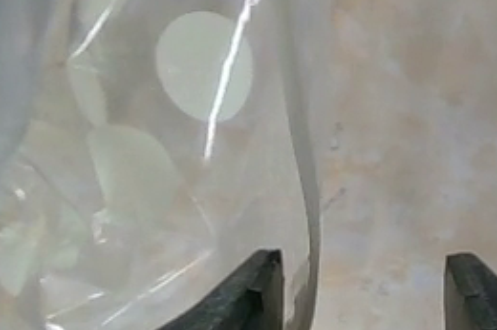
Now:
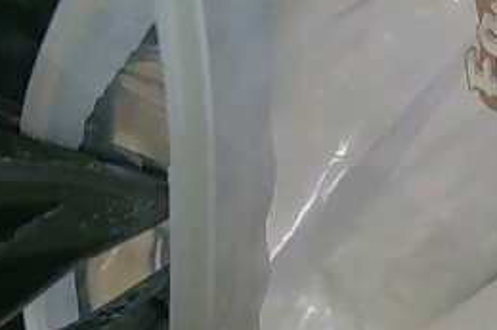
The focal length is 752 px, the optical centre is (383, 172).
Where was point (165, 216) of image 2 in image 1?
moved
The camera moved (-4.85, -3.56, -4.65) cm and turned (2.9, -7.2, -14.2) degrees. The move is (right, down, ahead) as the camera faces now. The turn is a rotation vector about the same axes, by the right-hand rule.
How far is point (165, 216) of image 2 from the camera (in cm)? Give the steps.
In image 1: it moved, so can't triangulate
Depth ≈ 19.5 cm
